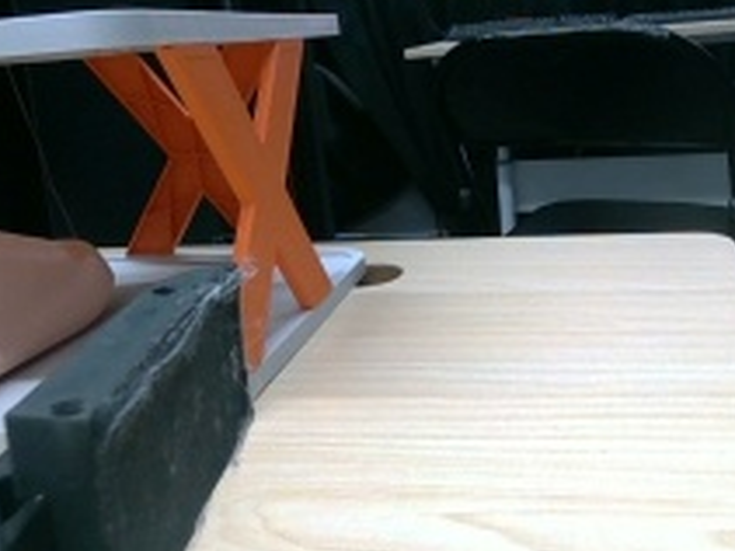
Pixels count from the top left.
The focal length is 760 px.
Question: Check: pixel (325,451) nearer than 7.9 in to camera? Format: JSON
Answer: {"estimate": false}

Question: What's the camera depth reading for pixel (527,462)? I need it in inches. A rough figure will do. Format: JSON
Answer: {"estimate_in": 11}

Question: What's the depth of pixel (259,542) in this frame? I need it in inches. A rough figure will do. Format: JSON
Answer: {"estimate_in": 10}

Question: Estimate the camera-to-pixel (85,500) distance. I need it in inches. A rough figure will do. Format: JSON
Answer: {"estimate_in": 3}

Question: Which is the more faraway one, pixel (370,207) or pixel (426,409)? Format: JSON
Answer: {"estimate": "pixel (370,207)"}

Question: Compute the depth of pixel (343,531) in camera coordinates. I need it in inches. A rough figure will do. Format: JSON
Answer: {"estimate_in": 10}

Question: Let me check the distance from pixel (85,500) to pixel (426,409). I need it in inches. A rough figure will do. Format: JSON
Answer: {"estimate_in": 11}

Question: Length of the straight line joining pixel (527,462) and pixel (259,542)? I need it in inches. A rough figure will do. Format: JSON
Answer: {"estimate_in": 4}

